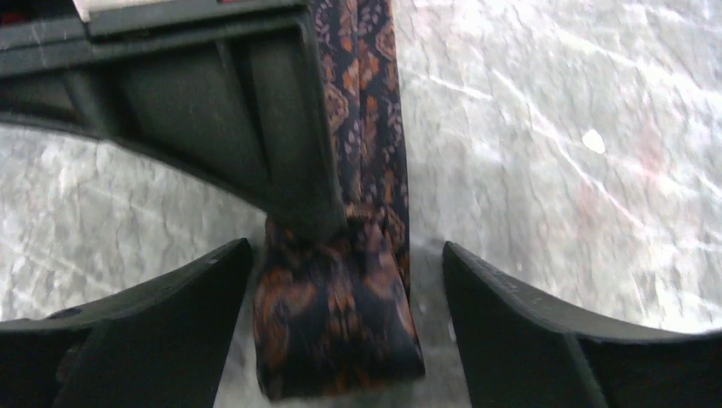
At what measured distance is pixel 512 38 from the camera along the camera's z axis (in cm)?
17.9

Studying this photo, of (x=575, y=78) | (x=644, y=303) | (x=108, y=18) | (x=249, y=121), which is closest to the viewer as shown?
(x=108, y=18)

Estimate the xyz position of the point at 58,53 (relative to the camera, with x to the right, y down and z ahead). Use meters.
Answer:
(-0.070, -0.035, 0.084)

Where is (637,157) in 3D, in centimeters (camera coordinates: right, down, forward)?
(12.5, -2.2, 16.4)

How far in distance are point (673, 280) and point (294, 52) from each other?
17.3 centimetres

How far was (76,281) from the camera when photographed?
0.152m

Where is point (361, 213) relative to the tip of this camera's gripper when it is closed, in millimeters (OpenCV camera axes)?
(7, -14, 4)

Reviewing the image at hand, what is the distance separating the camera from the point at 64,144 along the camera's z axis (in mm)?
167

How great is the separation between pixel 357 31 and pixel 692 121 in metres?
0.161

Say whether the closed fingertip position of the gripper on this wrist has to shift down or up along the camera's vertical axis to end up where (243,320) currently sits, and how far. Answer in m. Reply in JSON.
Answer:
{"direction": "down", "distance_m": 0.029}

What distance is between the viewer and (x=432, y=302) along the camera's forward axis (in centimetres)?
15.0

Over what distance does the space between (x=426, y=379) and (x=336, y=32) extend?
0.506 feet

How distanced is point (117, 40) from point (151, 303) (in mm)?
62

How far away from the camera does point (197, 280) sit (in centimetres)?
10.2

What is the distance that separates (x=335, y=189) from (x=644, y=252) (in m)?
0.134

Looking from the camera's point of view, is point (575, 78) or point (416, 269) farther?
point (575, 78)

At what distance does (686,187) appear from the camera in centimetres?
16.0

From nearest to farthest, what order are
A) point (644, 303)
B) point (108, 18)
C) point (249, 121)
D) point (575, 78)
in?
point (108, 18) → point (249, 121) → point (644, 303) → point (575, 78)

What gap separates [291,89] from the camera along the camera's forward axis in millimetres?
108

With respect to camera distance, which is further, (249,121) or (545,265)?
(545,265)

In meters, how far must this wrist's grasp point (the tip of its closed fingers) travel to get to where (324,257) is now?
0.016

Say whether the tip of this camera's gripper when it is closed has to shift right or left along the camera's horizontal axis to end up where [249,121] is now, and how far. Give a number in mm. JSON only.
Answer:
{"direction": "left", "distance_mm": 27}

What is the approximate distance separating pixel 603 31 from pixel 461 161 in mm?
102

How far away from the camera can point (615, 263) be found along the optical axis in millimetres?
153

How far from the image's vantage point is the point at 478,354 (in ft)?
0.345

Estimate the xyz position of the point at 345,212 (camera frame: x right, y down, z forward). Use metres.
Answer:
(-0.006, 0.003, 0.140)
